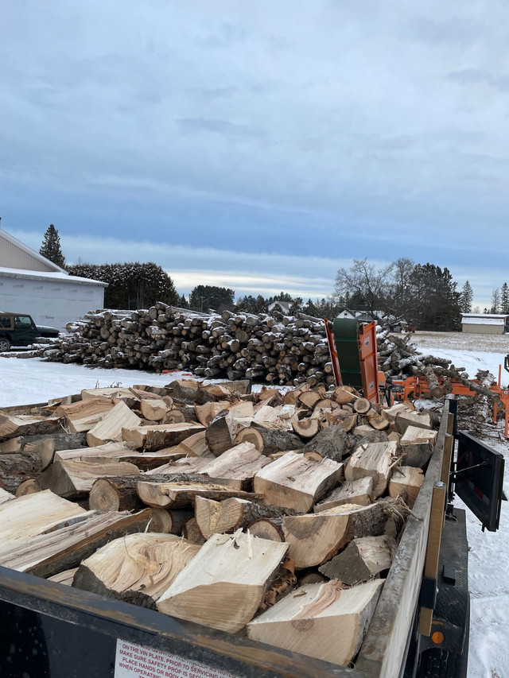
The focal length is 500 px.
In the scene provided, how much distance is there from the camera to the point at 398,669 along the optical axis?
141 centimetres

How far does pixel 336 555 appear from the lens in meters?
1.84

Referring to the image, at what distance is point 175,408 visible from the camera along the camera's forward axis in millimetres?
4352

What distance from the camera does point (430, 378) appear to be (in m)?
10.7

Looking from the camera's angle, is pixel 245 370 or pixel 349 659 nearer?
pixel 349 659

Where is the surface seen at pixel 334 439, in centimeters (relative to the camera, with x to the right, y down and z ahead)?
(55, 69, 345)

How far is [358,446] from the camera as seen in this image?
3416 mm

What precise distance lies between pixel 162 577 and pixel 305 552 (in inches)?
22.3

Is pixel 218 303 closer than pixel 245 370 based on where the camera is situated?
No

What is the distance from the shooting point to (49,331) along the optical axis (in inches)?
869

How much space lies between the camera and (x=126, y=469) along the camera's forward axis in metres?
2.87

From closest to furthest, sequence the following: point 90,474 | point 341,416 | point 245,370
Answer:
point 90,474 < point 341,416 < point 245,370

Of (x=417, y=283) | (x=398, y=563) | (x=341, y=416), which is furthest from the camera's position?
(x=417, y=283)

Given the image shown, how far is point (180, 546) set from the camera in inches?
72.1

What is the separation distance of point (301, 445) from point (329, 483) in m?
0.98

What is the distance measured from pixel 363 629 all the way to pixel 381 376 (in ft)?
23.5

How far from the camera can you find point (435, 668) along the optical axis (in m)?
2.66

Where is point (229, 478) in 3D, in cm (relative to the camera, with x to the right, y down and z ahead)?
(-13, 74, 266)

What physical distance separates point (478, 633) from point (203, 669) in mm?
3233

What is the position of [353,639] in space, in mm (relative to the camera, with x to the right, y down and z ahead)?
(245, 745, 1243)

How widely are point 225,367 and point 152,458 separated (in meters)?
10.7

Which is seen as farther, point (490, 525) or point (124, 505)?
point (490, 525)

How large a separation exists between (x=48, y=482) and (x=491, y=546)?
13.8ft
